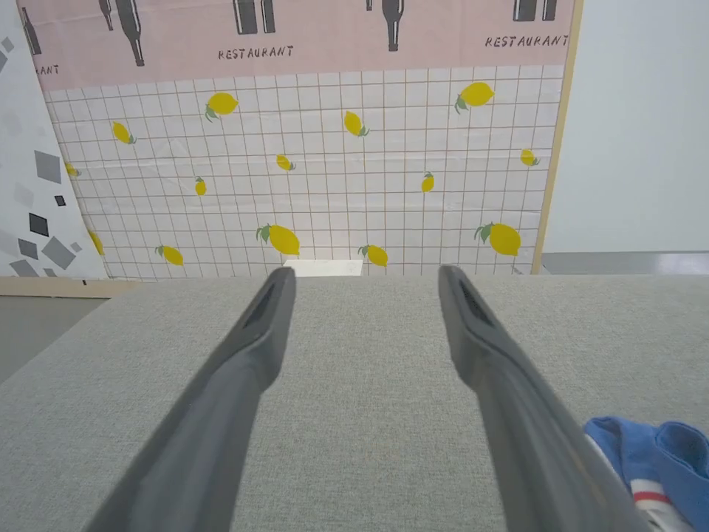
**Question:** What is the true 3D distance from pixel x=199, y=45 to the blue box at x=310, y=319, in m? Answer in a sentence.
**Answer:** I don't see a blue box.

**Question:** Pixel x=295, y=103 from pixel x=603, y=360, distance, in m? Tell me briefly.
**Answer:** Estimated: 0.797 m.

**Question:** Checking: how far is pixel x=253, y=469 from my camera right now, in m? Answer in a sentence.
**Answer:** It's roughly 0.241 m from the lens.

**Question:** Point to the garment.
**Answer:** x=699, y=465

